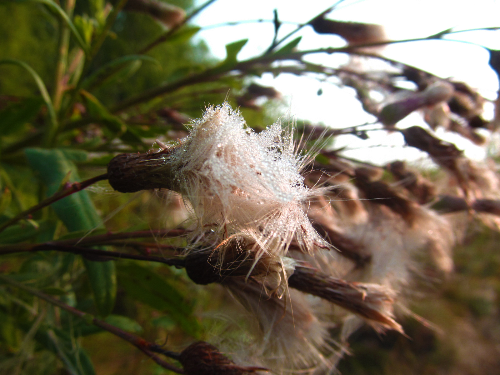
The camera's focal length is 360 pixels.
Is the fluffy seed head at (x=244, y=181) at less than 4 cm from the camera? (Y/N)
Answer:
N.
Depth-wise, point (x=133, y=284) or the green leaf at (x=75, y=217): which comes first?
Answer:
The green leaf at (x=75, y=217).
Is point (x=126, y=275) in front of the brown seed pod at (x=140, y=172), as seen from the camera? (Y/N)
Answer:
N.
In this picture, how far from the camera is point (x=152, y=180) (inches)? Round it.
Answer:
3 in.
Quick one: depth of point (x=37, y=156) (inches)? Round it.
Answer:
4 in.
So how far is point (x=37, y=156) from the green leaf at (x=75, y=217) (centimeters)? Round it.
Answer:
2 cm.
